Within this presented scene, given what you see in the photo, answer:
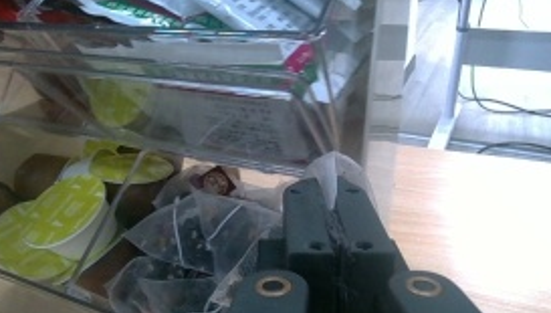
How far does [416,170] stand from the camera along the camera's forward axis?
1.433ft

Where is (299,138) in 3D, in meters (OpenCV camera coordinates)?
(0.010, -0.007, 0.184)

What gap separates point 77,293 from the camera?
225 millimetres

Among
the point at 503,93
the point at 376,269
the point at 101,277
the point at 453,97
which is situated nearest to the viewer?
the point at 376,269

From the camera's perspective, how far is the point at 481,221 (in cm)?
36.2

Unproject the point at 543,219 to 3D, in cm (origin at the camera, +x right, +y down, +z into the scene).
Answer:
(22.5, 5.2, 35.8)

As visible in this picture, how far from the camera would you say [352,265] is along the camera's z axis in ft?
0.255

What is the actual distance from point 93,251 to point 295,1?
0.174 metres

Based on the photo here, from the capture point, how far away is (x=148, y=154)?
0.940 ft

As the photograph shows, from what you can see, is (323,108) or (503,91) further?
(503,91)

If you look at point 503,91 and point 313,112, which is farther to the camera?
point 503,91

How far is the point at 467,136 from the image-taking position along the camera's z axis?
179.4cm

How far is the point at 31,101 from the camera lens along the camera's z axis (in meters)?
0.252

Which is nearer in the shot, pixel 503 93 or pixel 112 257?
pixel 112 257

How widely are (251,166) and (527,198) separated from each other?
0.289 m

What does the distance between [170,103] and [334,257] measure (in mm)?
138

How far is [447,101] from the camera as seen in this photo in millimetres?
1882

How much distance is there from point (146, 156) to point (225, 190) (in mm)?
55

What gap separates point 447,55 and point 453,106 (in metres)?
0.881

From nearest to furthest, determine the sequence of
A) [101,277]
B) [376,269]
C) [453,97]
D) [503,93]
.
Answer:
[376,269] < [101,277] < [453,97] < [503,93]

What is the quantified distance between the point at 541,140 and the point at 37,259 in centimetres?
188.7

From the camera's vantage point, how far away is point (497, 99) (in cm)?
202.1

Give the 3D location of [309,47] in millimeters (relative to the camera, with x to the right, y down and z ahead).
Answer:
(11, -35, 144)
